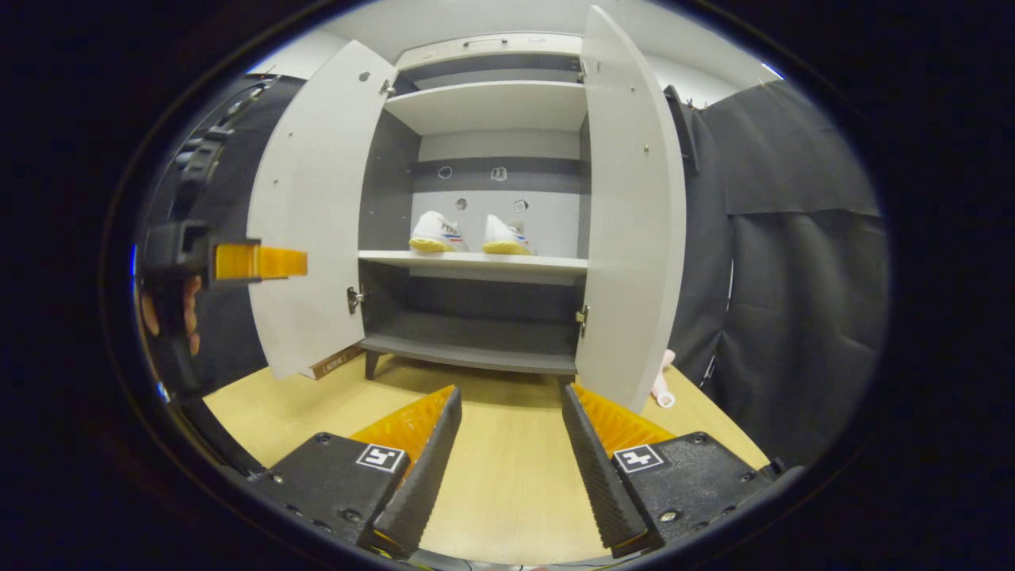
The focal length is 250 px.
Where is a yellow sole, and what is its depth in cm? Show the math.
Pixel: (498, 247)
Endpoints: (483, 246), (524, 248)
Apparent size = sqrt((524 - 483)^2 + (248 - 246)^2) = 41 px
Actual size ≈ 7.0 cm
Depth = focal length * actual size / apparent size = 250 * 7.0 / 41 = 42.7 cm
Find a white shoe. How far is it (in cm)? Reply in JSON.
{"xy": [434, 236], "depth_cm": 41.8}
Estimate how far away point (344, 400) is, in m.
0.411
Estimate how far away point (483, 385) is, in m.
0.554
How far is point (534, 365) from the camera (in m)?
0.430
